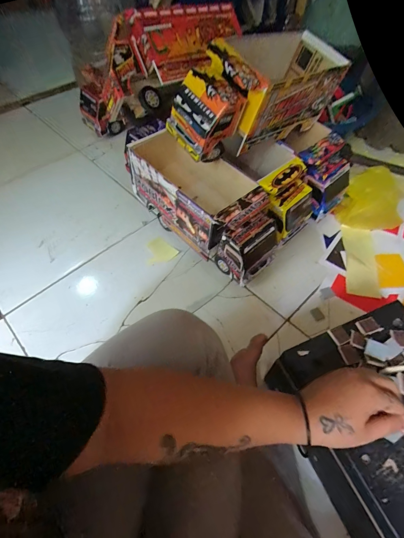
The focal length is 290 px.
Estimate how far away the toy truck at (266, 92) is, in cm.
54.1
